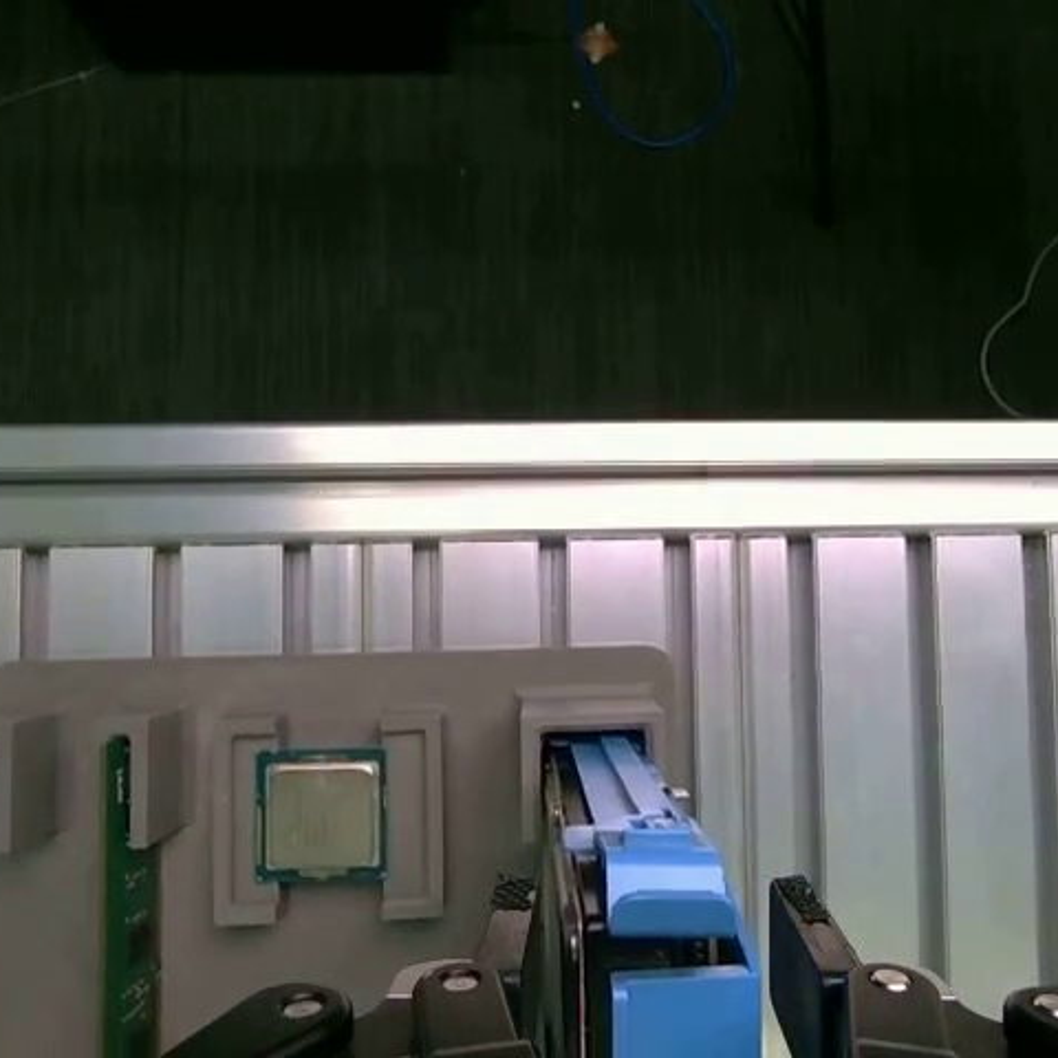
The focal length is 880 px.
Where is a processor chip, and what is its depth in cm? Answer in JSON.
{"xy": [320, 794], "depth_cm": 24.5}
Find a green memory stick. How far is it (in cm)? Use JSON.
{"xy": [128, 869], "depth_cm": 23.6}
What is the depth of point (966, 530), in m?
0.285
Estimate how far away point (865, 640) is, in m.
0.280
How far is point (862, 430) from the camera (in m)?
0.284
